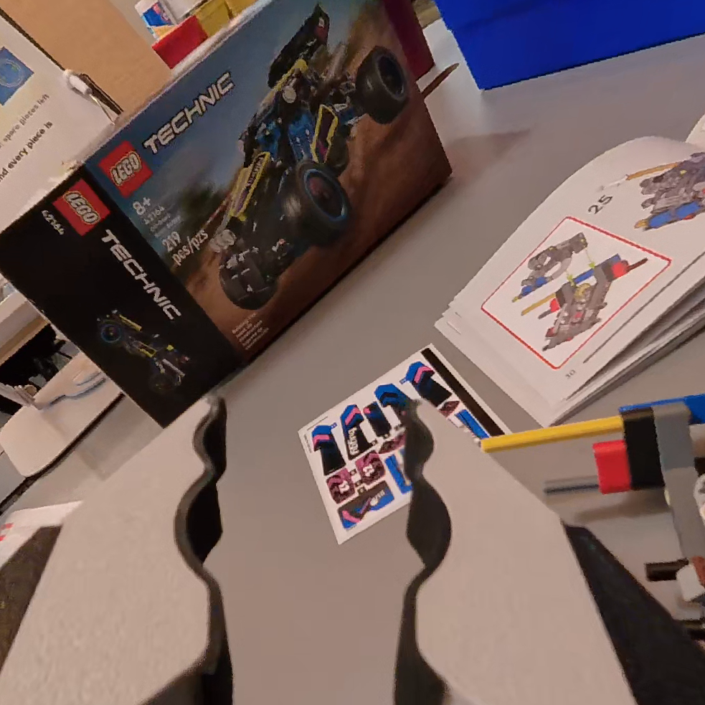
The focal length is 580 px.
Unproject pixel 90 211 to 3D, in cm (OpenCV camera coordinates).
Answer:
(-13.8, -6.8, 31.3)

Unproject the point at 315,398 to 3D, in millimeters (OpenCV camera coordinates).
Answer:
(-21, 28, 308)

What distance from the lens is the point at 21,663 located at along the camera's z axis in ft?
0.205

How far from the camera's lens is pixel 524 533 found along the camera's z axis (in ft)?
0.296

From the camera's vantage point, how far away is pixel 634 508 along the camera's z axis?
0.174 metres

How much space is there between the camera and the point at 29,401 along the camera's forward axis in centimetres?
49.9

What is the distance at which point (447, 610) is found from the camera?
0.074 meters

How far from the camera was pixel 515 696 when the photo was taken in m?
0.063

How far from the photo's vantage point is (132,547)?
83 millimetres

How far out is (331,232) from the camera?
384mm

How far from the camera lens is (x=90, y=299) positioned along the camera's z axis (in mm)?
322

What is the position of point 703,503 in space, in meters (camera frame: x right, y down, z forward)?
(0.085, 0.039, 0.142)
